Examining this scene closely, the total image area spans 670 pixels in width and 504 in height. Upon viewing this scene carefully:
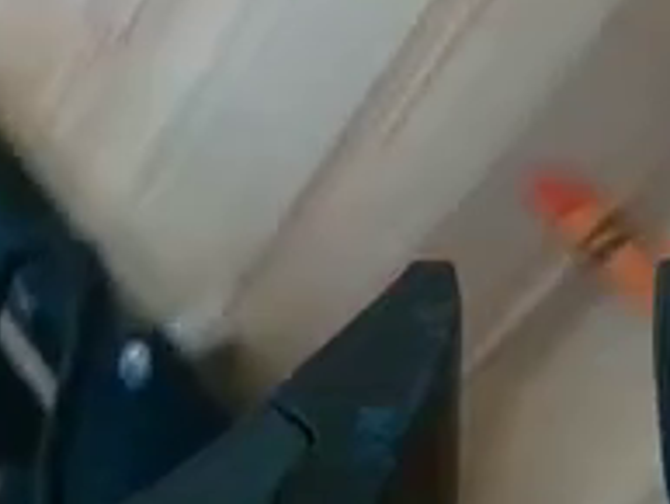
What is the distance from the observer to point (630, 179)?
214 mm

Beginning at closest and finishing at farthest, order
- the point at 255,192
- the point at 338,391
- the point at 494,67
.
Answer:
the point at 338,391 < the point at 494,67 < the point at 255,192

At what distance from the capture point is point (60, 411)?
0.977ft

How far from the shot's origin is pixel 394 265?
25.6 centimetres

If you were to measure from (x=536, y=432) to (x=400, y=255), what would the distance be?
0.048m

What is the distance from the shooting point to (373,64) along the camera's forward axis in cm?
24.5

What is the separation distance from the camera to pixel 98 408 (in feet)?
0.964

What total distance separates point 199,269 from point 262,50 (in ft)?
0.203

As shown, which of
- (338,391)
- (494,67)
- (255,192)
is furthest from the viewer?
(255,192)

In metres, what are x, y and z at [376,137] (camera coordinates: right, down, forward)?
(0.010, -0.026, 0.249)

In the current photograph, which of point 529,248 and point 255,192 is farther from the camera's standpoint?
point 255,192

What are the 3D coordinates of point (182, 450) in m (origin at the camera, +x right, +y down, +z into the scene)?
(-0.035, 0.045, 0.276)

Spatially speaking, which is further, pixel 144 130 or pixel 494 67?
pixel 144 130

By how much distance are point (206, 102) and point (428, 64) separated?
6.6 centimetres

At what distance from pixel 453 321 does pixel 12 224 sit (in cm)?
24.7

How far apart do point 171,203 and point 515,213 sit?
0.329ft

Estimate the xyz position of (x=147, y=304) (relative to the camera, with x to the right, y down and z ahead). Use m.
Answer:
(-0.049, 0.013, 0.310)

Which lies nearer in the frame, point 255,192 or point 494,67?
point 494,67

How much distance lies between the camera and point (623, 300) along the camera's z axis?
223 millimetres

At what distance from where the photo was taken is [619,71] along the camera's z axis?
209 mm

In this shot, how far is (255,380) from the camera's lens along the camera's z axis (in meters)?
0.293

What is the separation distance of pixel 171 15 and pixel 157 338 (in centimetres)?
7.9

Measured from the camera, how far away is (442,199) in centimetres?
24.3
